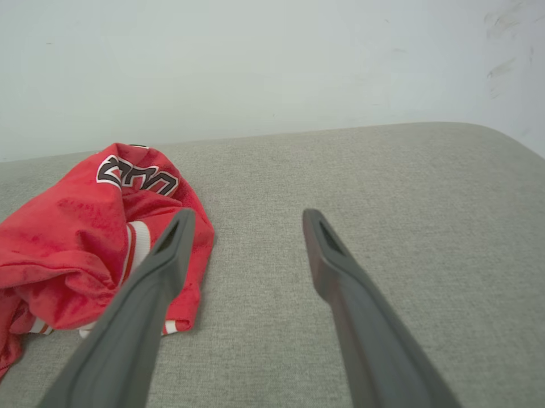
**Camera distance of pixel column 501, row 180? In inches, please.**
about 12.2 inches

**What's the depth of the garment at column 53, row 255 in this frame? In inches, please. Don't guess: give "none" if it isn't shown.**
about 5.9 inches

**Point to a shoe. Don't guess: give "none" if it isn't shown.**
none

